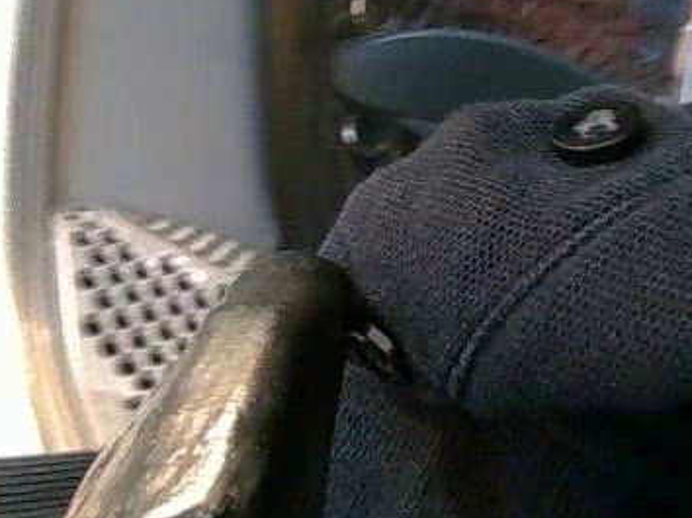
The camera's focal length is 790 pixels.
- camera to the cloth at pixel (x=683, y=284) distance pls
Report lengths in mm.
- 65 mm
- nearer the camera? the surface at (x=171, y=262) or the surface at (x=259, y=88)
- the surface at (x=171, y=262)
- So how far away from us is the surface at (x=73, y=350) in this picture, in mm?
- 214 mm
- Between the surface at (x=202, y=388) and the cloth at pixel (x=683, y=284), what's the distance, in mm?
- 41 mm
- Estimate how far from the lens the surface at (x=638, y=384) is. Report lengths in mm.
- 68 mm
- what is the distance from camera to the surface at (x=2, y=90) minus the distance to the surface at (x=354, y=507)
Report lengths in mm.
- 114 mm
